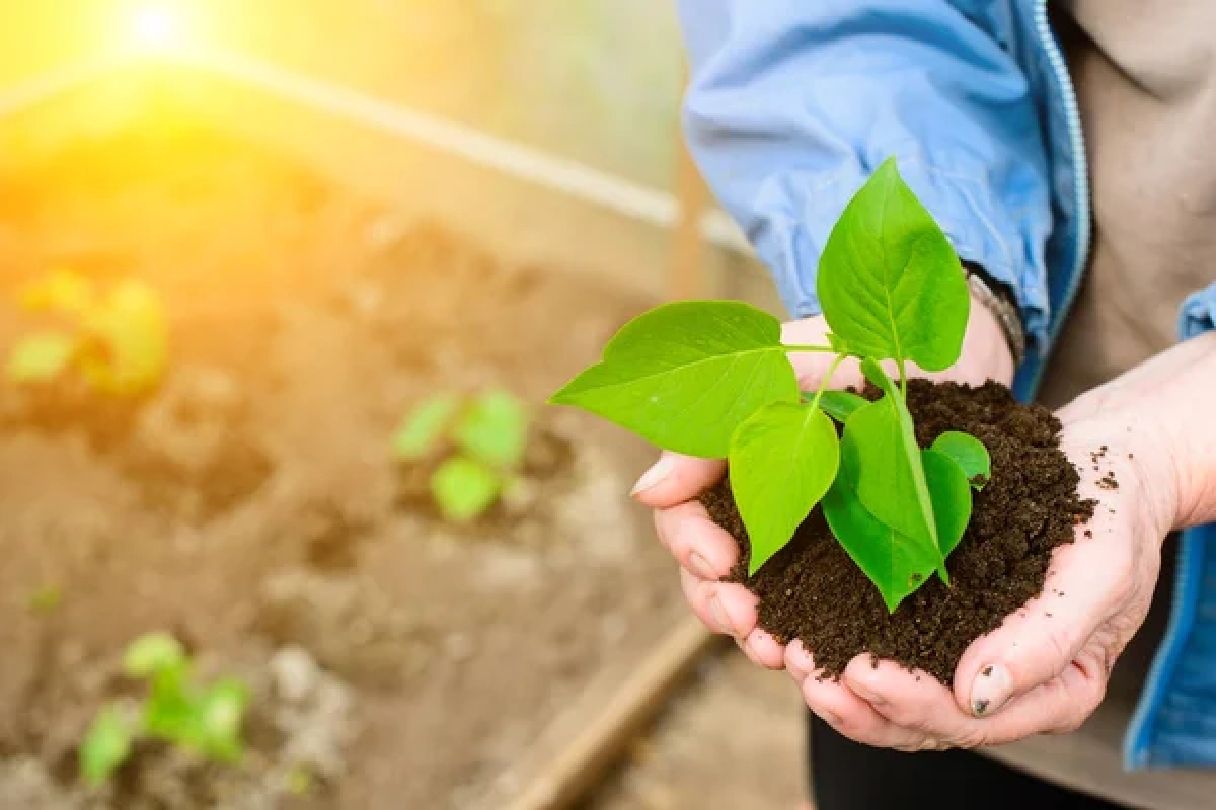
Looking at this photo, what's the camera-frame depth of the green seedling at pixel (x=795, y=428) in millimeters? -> ~557 mm
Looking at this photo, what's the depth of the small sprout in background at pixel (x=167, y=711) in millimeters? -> ~1113 mm
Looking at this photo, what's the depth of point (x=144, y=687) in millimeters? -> ~1141 mm
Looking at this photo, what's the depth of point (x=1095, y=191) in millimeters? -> ~645 mm
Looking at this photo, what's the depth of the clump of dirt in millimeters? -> ~572 mm
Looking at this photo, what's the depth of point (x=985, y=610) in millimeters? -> ~570 mm
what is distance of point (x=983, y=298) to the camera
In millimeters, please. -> ~635 mm
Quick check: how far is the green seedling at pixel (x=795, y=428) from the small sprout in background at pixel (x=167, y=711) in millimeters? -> ~672 mm
